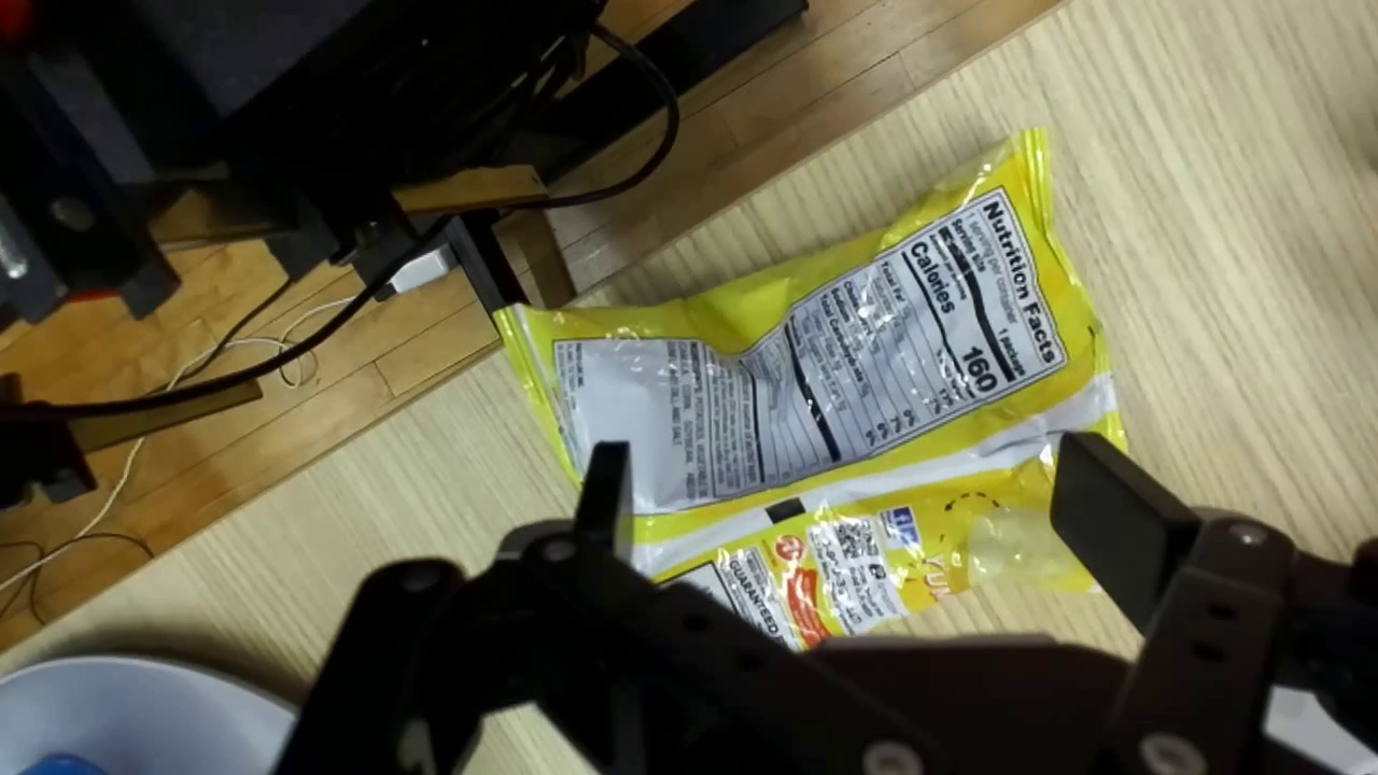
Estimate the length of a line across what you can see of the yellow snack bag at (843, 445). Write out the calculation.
Actual size ≈ 10.4 cm
Edges: (781, 263), (902, 618)
Size in the image = √((902 − 781)² + (618 − 263)²) = 375 px
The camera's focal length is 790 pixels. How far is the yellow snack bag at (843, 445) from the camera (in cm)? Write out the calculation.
Depth = focal length × actual size ÷ size in the image = 790 × 10.4 ÷ 375 = 21.9 cm
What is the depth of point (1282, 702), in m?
0.245
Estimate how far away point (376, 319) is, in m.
1.027
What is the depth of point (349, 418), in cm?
107.2
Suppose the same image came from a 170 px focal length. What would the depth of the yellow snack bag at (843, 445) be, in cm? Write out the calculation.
Depth = focal length × actual size ÷ size in the image = 170 × 10.4 ÷ 375 = 4.7 cm
